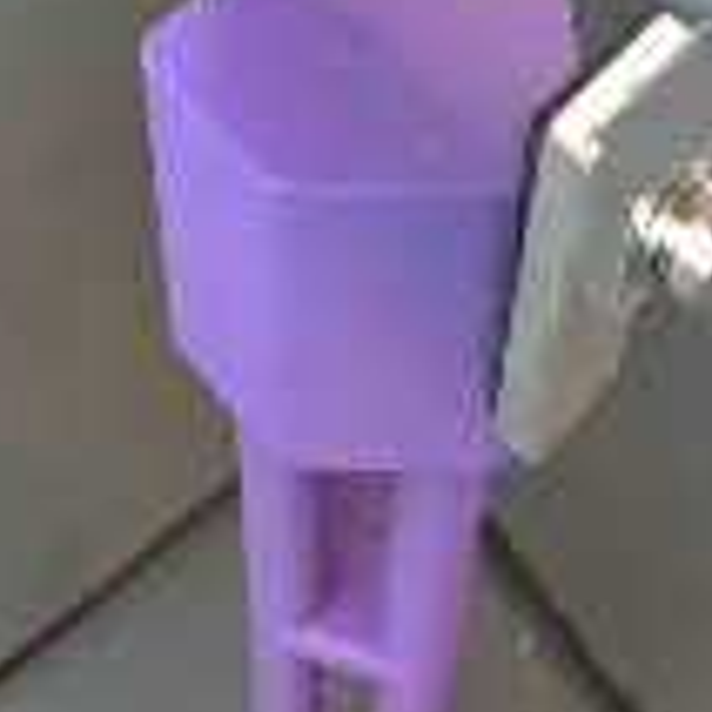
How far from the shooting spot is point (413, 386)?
0.14 meters

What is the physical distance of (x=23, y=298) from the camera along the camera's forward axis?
1.021 ft

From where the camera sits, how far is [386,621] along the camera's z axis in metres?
0.21

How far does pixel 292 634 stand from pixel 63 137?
0.497 ft

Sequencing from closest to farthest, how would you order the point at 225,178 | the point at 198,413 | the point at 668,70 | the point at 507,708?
the point at 668,70 → the point at 225,178 → the point at 507,708 → the point at 198,413

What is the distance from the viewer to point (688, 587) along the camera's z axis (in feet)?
0.98

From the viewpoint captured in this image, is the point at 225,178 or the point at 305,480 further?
the point at 305,480

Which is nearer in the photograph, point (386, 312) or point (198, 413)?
point (386, 312)

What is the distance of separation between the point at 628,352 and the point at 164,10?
0.16 meters

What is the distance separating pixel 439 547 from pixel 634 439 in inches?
5.59

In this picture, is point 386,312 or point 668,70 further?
point 386,312

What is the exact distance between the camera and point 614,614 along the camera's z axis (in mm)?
308

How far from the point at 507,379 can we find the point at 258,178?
0.120 feet

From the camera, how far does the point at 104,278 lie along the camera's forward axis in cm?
32.2

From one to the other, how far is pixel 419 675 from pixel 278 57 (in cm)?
11.5

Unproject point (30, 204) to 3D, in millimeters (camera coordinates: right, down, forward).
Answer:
(-96, -33, 311)

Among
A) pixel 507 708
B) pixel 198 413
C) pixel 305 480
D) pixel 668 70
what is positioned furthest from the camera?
pixel 198 413

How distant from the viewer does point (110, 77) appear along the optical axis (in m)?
0.32

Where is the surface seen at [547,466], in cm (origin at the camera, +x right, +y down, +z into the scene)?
(5.9, 2.6, 32.5)

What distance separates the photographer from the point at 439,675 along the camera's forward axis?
0.730ft

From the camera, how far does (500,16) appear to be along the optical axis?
0.483 ft

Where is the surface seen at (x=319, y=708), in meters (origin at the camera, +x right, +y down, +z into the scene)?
(-0.009, 0.062, 0.243)
